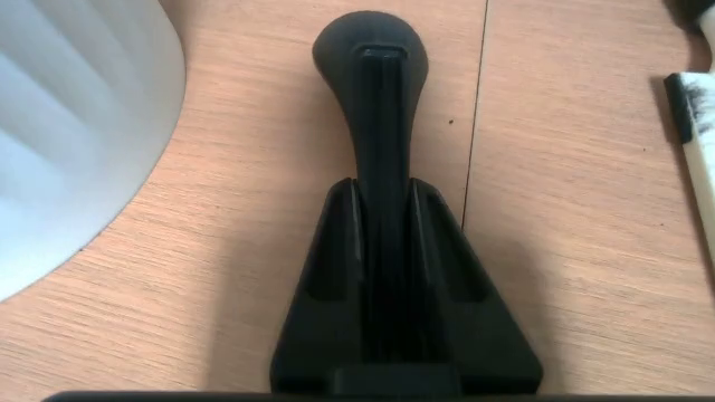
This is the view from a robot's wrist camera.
Work out how far pixel (165, 44) is from the camera's viewpoint.
=> About 15.8 cm.
Please compare the holder near (67, 133) and pixel (145, 139) and say which is nearer to the camera.
=> The holder near (67, 133).
Say the depth of pixel (113, 178).
=> About 14.2 cm.
Work out how far pixel (275, 44) is from the camera's viewpoint.
=> About 16.8 cm.
